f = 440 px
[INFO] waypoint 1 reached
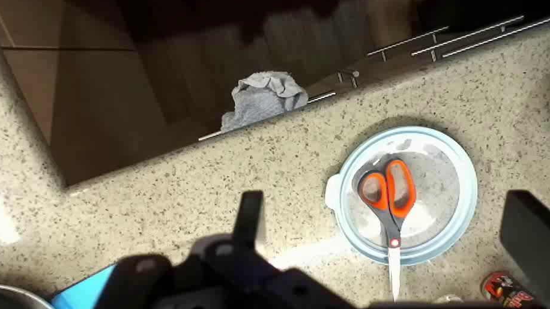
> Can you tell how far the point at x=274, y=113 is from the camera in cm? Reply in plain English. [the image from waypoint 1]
The point at x=274, y=113 sits 60 centimeters from the camera.
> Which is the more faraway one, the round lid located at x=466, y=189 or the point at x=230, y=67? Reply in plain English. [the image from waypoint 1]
When the round lid located at x=466, y=189 and the point at x=230, y=67 are compared by camera distance, the farther is the point at x=230, y=67.
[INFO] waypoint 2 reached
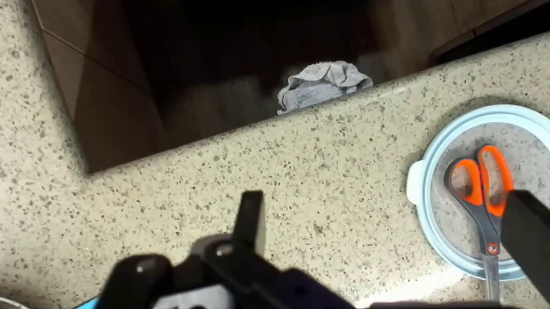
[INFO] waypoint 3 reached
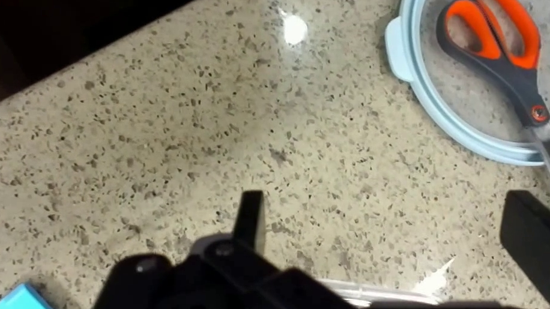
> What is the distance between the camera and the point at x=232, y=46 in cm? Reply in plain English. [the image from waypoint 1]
The scene depth at the point at x=232, y=46 is 133 centimeters.
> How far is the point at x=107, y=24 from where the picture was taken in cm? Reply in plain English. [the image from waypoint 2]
In camera coordinates, the point at x=107, y=24 has a depth of 92 centimeters.
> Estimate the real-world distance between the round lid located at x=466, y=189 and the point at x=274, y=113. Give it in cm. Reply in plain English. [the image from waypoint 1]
distance from the round lid located at x=466, y=189 to the point at x=274, y=113 is roughly 27 centimeters
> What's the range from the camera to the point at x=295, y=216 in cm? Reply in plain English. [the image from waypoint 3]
The camera sees the point at x=295, y=216 at a depth of 29 centimeters.
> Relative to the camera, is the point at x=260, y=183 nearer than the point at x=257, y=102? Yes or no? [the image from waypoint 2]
yes
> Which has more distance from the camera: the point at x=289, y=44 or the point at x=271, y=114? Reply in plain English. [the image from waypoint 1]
Ranking the point at x=271, y=114 and the point at x=289, y=44 by depth, the farther comes out as the point at x=289, y=44.
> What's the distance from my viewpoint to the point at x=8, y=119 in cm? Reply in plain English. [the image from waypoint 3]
The camera sees the point at x=8, y=119 at a depth of 28 centimeters.
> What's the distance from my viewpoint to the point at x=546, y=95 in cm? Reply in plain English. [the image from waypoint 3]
The point at x=546, y=95 appears at a camera distance of 32 centimeters.
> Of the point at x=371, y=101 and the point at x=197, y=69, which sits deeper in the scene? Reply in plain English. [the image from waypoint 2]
Of the point at x=371, y=101 and the point at x=197, y=69, the more remote from the camera is the point at x=197, y=69.
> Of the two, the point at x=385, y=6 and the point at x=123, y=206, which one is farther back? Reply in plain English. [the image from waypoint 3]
Of the pair the point at x=385, y=6 and the point at x=123, y=206, the one farther out is the point at x=385, y=6.
